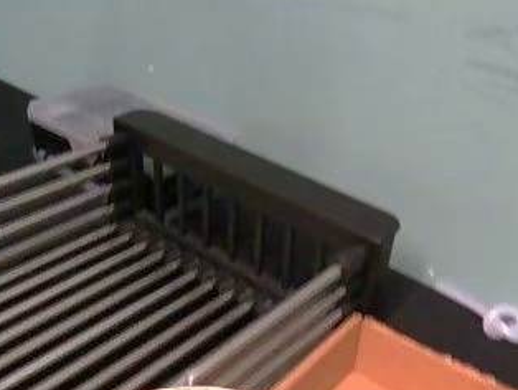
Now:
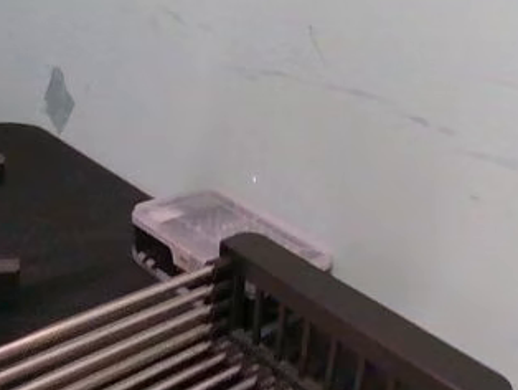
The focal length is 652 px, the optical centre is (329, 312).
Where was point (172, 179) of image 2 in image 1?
[68, 78]
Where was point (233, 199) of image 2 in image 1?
[132, 92]
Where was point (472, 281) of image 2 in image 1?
[366, 142]
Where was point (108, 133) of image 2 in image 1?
out of view
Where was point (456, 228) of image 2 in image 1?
[346, 90]
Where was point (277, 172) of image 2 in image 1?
[172, 58]
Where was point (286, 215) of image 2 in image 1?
[185, 103]
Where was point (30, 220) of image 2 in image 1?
out of view
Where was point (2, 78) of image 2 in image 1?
out of view
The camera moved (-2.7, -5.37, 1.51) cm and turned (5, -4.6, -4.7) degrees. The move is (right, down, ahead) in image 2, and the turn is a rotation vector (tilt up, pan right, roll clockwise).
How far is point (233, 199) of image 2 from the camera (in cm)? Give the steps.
Same point in image 1: (132, 92)
Lens distortion: small
Corrected for the turn = (132, 92) rotated by (-5, 4.6, 4.7) degrees = (208, 145)
Parallax in y = 145 − 199 = -54 px
Pixels from centre = 145 − 312 = -167 px
Depth = (focal length × move down − pixels from centre × move ahead) ÷ parallax = (652 × (-5.37) − (-167) × 1.51) ÷ (-54) = (-3501.24 − (-252.17)) ÷ (-54) = -3249.07 ÷ (-54) = 60.2 cm
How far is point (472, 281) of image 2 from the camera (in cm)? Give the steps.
Same point in image 1: (366, 142)
Lens distortion: small
Corrected for the turn = (366, 142) rotated by (-5, 4.6, 4.7) degrees = (429, 206)
Parallax in y = 206 − 281 = -75 px
Pixels from centre = 206 − 312 = -106 px
Depth = (focal length × move down − pixels from centre × move ahead) ÷ parallax = (652 × (-5.37) − (-106) × 1.51) ÷ (-75) = (-3501.24 − (-160.06)) ÷ (-75) = -3341.18 ÷ (-75) = 44.5 cm
